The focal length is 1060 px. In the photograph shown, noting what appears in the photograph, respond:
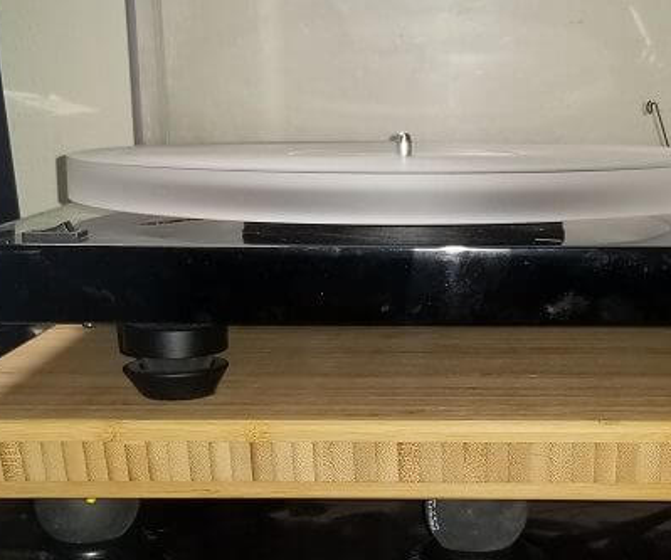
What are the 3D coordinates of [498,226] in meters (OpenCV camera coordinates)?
(0.08, -0.03, 0.49)

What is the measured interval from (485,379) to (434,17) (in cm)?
43

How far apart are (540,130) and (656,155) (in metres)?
0.29

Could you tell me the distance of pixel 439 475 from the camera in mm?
498

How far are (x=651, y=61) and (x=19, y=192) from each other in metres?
0.57

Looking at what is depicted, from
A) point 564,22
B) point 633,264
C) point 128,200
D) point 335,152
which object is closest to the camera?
point 633,264

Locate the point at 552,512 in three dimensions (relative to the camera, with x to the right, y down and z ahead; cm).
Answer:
(14, 15, 69)

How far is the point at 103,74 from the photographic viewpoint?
37.2 inches

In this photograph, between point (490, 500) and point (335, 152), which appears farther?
point (335, 152)

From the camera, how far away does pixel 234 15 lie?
905 mm

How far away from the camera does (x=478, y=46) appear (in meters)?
0.89

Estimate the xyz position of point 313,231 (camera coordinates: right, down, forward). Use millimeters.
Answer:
(-10, -23, 505)

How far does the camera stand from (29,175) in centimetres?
97

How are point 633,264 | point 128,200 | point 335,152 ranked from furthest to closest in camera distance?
point 335,152
point 128,200
point 633,264

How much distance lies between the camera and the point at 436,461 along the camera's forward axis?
0.50 metres

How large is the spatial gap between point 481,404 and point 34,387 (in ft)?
0.77

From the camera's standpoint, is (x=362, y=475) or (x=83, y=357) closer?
(x=362, y=475)

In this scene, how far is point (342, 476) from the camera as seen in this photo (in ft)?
1.65

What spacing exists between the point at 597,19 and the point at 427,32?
0.47 feet

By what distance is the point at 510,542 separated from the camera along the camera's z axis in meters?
0.57

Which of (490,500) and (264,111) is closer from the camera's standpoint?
(490,500)

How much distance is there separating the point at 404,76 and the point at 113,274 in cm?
48

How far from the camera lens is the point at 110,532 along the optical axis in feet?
1.94
